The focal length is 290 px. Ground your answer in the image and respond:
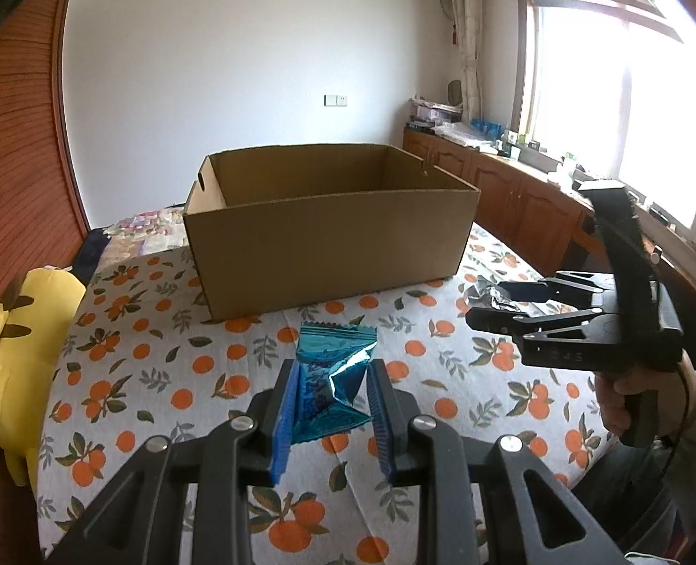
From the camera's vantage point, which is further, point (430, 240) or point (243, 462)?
point (430, 240)

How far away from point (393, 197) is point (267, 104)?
6.107 ft

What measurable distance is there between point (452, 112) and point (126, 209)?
251.4 centimetres

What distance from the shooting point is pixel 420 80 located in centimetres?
186.2

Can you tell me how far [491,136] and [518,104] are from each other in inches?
13.20

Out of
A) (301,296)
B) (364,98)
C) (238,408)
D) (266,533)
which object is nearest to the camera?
(266,533)

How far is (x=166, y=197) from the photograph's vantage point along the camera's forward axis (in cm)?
169.6

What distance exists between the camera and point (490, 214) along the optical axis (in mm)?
1539

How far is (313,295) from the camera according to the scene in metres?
0.30

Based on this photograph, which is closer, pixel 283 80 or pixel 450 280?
pixel 450 280

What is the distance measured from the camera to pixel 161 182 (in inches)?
63.74

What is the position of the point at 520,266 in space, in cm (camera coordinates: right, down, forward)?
(28.2, -2.8, 41.1)

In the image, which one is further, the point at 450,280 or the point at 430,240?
the point at 450,280

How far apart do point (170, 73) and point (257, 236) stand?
193.2cm

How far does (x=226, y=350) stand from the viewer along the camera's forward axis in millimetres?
247

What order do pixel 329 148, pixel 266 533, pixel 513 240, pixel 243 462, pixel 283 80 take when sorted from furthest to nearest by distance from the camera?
pixel 283 80 > pixel 513 240 > pixel 329 148 > pixel 266 533 > pixel 243 462

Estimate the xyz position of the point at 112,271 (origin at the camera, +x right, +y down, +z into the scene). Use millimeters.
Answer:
(-357, -22, 330)

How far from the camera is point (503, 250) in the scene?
44.7 cm

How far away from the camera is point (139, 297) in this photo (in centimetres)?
29.2

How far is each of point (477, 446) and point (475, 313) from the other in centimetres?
15.3

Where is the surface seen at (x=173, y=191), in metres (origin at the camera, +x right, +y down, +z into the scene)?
(-1.222, -0.661, 1.694)

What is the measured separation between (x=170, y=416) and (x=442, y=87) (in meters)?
2.67

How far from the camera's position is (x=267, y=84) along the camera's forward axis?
1.54 m
